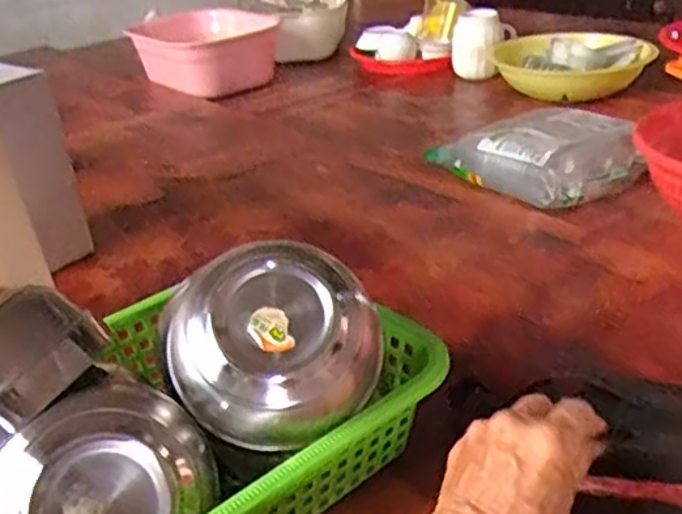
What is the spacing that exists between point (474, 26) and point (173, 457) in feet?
3.714

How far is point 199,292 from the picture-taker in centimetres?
42.0

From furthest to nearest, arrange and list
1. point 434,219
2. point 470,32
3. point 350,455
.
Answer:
point 470,32 → point 434,219 → point 350,455

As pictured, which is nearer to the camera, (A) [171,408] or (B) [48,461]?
(B) [48,461]

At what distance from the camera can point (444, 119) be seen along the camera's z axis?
1358 mm

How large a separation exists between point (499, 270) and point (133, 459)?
451mm

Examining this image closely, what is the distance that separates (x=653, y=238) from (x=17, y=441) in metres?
0.644

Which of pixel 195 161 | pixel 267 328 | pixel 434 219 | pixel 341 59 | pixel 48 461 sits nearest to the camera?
pixel 48 461

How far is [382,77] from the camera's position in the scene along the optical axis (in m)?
1.484

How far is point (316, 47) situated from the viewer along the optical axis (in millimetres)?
1545

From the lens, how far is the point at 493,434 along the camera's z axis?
0.397m

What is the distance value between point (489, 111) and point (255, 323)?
3.303 ft

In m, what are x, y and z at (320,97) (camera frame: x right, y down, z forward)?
(-0.038, -0.300, 1.428)

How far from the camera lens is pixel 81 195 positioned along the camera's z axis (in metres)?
0.849

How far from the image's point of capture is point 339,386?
41.4cm

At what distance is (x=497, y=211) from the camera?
2.773 feet

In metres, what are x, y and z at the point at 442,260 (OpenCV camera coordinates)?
(0.100, 0.004, 0.748)

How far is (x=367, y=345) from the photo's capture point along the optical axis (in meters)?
0.423

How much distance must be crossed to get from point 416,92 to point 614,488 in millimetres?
1087

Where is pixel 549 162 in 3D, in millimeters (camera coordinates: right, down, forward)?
(226, -102, 827)

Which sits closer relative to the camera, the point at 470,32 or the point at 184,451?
the point at 184,451

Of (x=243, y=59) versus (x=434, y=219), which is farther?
(x=243, y=59)

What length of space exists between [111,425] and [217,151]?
0.833m
